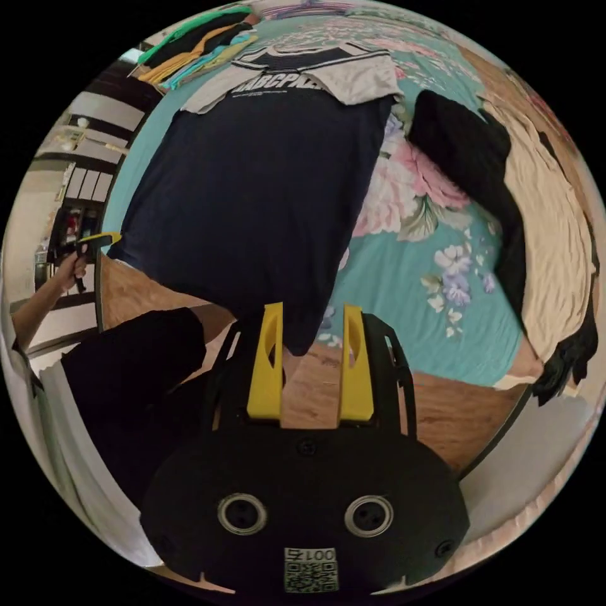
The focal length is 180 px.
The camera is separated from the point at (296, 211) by 197 mm.
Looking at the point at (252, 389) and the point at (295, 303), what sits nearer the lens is the point at (252, 389).
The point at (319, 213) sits 193 mm from the camera.
